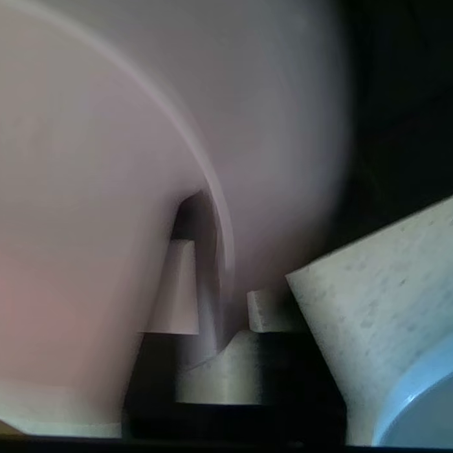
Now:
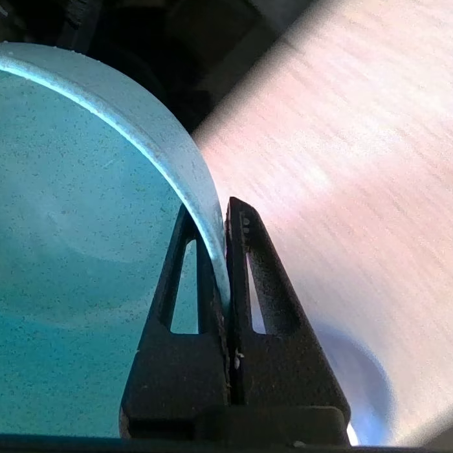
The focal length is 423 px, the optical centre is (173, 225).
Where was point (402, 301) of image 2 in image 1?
out of view
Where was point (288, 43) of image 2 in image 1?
out of view
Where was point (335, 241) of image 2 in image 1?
out of view
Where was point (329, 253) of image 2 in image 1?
out of view
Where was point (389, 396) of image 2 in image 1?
out of view
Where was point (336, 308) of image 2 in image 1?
out of view
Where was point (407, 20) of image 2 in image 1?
out of view
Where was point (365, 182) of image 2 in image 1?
out of view
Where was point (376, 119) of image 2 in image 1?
out of view
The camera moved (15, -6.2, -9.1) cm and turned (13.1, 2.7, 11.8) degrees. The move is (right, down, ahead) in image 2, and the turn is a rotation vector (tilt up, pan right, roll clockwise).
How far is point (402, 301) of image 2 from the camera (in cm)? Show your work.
In image 1: out of view, so can't triangulate
Depth: about 25.9 cm
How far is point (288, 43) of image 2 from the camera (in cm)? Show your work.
In image 1: out of view, so can't triangulate
Depth: about 18.8 cm
